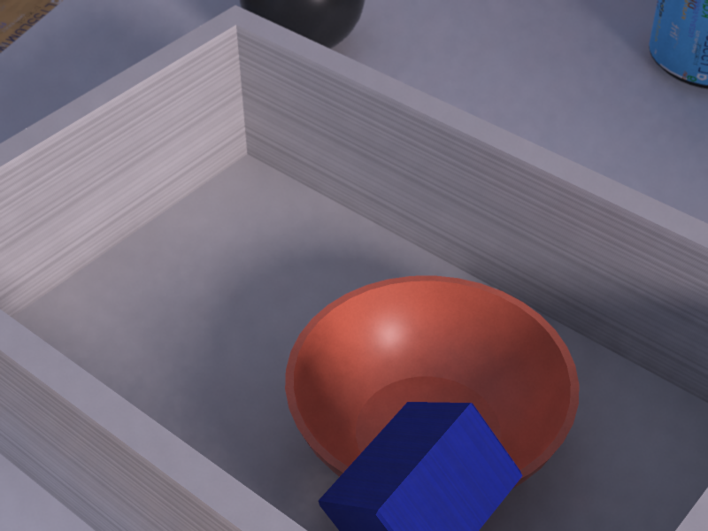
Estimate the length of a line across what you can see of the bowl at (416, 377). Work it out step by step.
Physical size ≈ 10.4 cm
Endpoints: (286, 369), (578, 388)
Size in the image = √((578 − 286)² + (388 − 369)²) = 293 px
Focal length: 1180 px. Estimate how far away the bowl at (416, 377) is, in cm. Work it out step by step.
Distance = focal length × physical size / size in the image = 1180 × 10.4 / 293 = 41.9 cm
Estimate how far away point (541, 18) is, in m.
0.66
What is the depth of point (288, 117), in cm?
53.3
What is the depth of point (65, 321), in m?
0.49
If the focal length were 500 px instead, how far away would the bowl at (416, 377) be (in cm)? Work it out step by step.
Distance = focal length × physical size / size in the image = 500 × 10.4 / 293 = 17.7 cm
